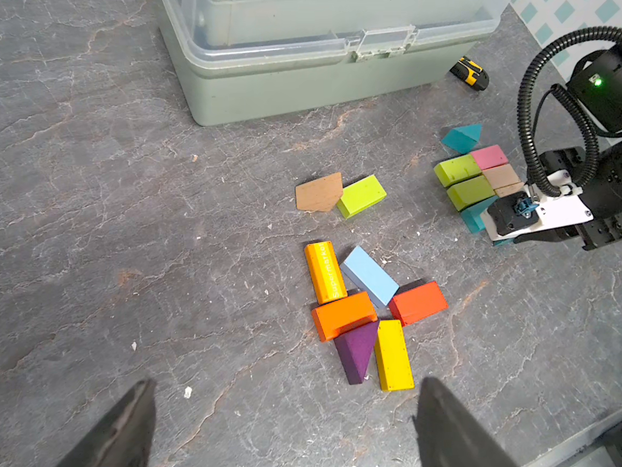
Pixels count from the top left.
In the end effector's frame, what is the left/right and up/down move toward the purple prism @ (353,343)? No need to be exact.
The in-plane displacement from the gripper axis to the purple prism @ (353,343) amounts to 6 centimeters right and 17 centimeters down.
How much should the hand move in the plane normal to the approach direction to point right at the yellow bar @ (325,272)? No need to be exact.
In the gripper's own frame, pointing the fingers straight at the yellow bar @ (325,272) calls for a shift of 4 centimeters right and 14 centimeters down.
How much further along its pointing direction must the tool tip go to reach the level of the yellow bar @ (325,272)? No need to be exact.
Only counting the approach direction, the yellow bar @ (325,272) is forward of the fingertip plane by 24 centimeters.
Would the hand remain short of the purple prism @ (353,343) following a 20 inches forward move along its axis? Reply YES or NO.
NO.
